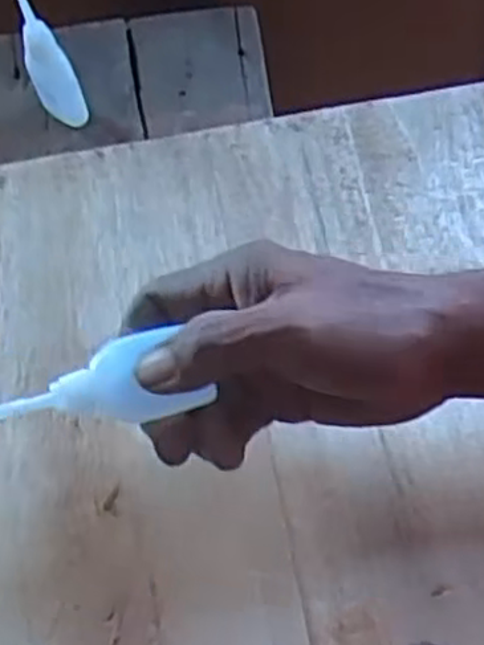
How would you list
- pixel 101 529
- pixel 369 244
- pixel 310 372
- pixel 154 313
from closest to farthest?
1. pixel 310 372
2. pixel 154 313
3. pixel 101 529
4. pixel 369 244

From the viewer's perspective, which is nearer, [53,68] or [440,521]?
[440,521]

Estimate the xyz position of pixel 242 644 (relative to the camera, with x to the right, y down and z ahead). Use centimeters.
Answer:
(0.0, 14.6, 38.3)

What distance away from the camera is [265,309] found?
336mm

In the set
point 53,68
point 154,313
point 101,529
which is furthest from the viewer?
point 53,68

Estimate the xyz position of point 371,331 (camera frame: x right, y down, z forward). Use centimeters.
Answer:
(4.9, 0.4, 33.3)

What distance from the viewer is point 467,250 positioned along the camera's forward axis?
0.47 meters

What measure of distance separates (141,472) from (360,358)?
5.64 inches

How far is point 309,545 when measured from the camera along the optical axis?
403 millimetres

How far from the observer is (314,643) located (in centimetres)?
38.3

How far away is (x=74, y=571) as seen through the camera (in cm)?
40.5

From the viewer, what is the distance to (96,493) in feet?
1.38

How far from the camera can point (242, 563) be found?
0.40m

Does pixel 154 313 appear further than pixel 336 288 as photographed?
Yes

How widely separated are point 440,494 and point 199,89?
305 millimetres

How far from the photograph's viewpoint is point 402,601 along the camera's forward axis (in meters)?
0.39

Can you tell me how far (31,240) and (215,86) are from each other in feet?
0.55

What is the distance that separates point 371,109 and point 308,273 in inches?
8.33

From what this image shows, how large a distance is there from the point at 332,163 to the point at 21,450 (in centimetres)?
23.1

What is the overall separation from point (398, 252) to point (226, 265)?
142 millimetres

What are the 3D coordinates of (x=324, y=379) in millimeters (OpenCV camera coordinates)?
(31, 22, 335)

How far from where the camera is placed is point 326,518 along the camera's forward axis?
409 mm

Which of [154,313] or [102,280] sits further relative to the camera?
[102,280]
